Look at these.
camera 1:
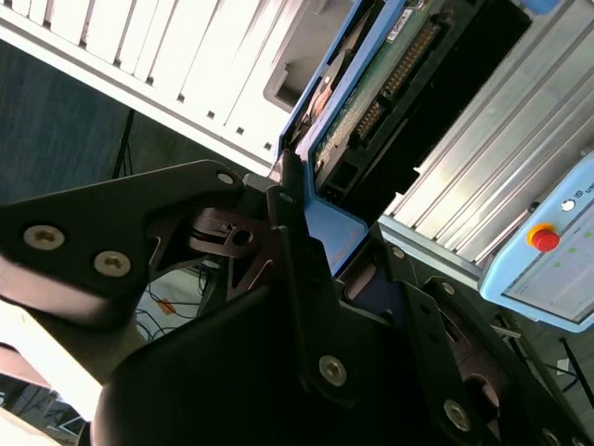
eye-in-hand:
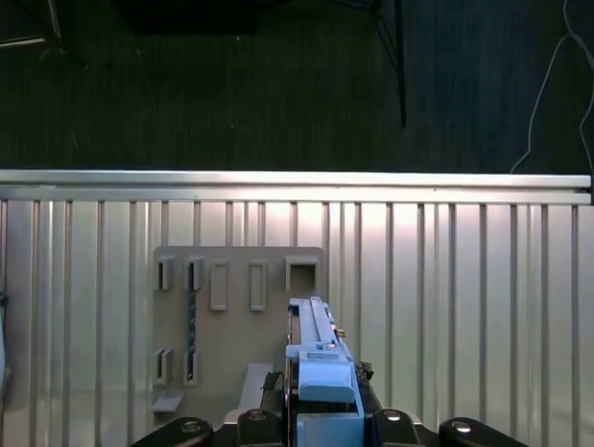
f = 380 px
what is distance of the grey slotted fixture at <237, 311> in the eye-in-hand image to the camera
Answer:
453 mm
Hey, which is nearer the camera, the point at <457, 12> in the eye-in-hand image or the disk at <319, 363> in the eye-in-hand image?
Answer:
the disk at <319, 363> in the eye-in-hand image
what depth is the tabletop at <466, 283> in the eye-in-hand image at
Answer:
474 mm
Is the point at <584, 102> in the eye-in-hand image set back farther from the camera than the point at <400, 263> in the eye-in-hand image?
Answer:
yep
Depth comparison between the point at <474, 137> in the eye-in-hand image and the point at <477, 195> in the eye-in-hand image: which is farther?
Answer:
the point at <474, 137> in the eye-in-hand image
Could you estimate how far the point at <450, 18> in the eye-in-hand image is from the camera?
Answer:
1343 mm
